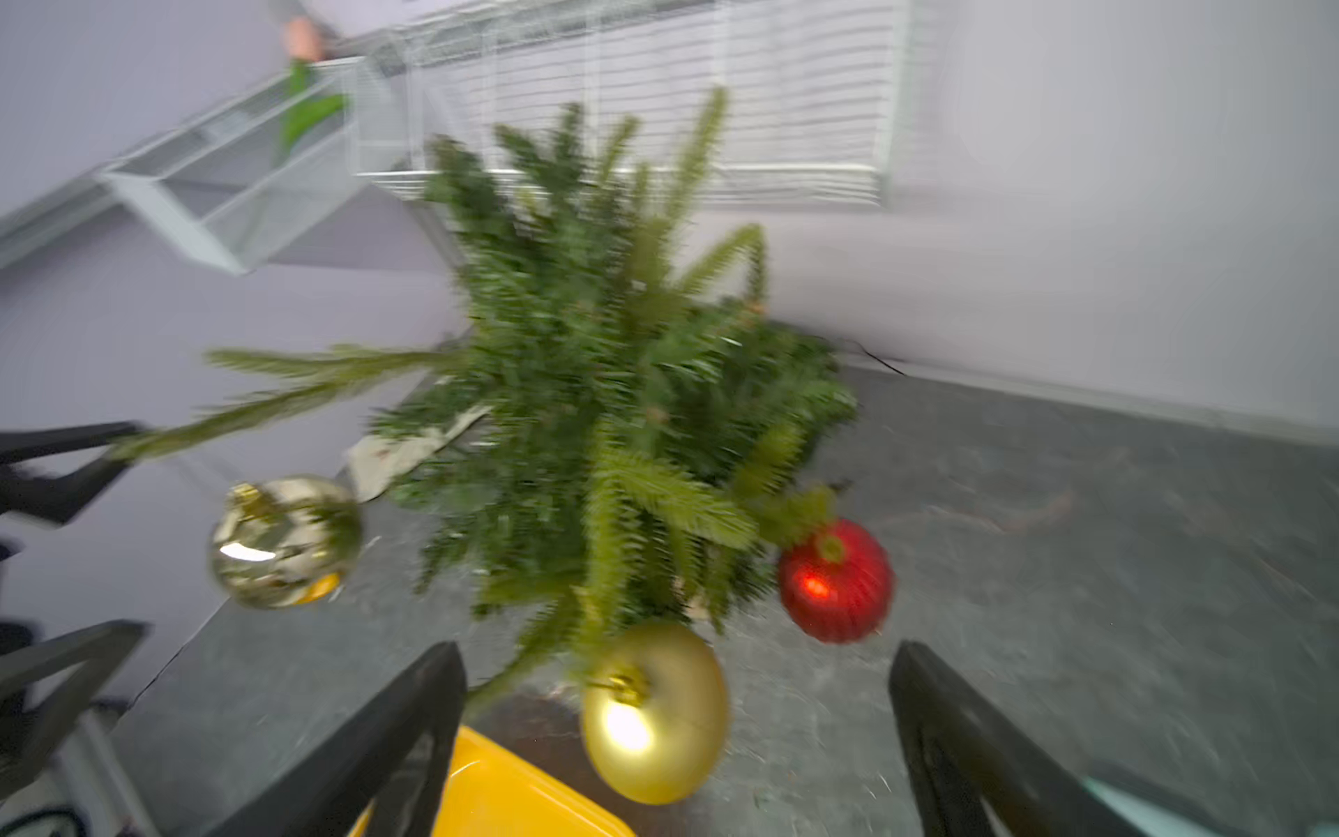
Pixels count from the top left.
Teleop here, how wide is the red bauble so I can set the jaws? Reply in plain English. The estimated width of the red bauble is 2.0 in.
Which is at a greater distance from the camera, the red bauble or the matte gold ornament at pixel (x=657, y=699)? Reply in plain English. Measured from the camera, the farther of the red bauble and the matte gold ornament at pixel (x=657, y=699) is the red bauble.
